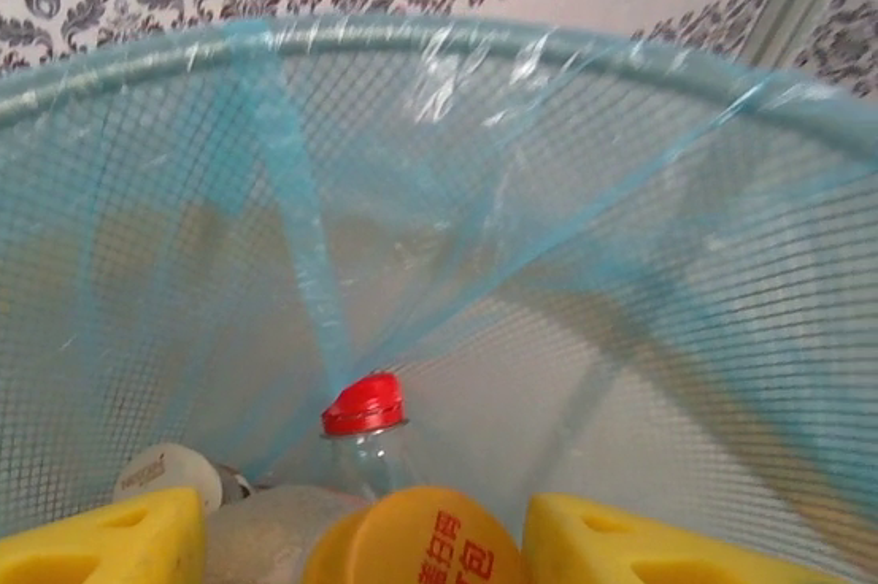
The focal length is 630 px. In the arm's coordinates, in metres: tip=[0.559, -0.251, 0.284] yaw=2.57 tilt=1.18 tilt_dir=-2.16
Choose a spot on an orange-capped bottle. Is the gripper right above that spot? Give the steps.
Orange-capped bottle: pixel (410, 583)
Spot straight below the gripper: (364, 521)
Offset right in the picture ≈ 0.005 m
Offset up in the picture ≈ -0.013 m
Picture right, in the arm's axes = (cos(yaw), sin(yaw)) = (cos(2.57), sin(2.57)) = (-0.841, 0.541)
Picture up, in the arm's axes = (-sin(yaw), cos(yaw)) = (-0.541, -0.841)
Move = offset right × picture right + offset up × picture up = 0.005 × (-0.841, 0.541) + (-0.013) × (-0.541, -0.841) = (0.003, 0.014) m
Target = tip + move = (0.559, -0.251) + (0.003, 0.014) = (0.562, -0.237) m
Distance to move = √(0.003² + 0.014²) = 0.014 m
Lined up (within 0.02 m)? 0.014 < 0.02, so yes
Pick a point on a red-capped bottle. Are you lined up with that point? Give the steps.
Red-capped bottle: pixel (365, 416)
Spot straight below the gripper: (364, 521)
Offset right in the picture ≈ 0.005 m
Offset up in the picture ≈ 0.074 m
Picture right, in the arm's axes = (cos(yaw), sin(yaw)) = (cos(2.57), sin(2.57)) = (-0.841, 0.541)
Picture up, in the arm's axes = (-sin(yaw), cos(yaw)) = (-0.541, -0.841)
Move = offset right × picture right + offset up × picture up = 0.005 × (-0.841, 0.541) + 0.074 × (-0.541, -0.841) = (-0.044, -0.060) m
Target = tip + move = (0.559, -0.251) + (-0.044, -0.060) = (0.515, -0.311) m
Distance to move = √((-0.044)² + (-0.060)²) = 0.074 m
Lined up (within 0.02 m)? 0.074 ≥ 0.02, so no
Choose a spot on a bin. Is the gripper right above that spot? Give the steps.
Bin: pixel (577, 226)
Spot straight below the gripper: (364, 521)
Offset right in the picture ≈ 0.058 m
Offset up in the picture ≈ 0.089 m
Picture right, in the arm's axes = (cos(yaw), sin(yaw)) = (cos(2.57), sin(2.57)) = (-0.841, 0.541)
Picture up, in the arm's axes = (-sin(yaw), cos(yaw)) = (-0.541, -0.841)
Move = offset right × picture right + offset up × picture up = 0.058 × (-0.841, 0.541) + 0.089 × (-0.541, -0.841) = (-0.097, -0.043) m
Target = tip + move = (0.559, -0.251) + (-0.097, -0.043) = (0.462, -0.294) m
Distance to move = √((-0.097)² + (-0.043)²) = 0.106 m
Lined up (within 0.02 m)? 0.106 ≥ 0.02, so no
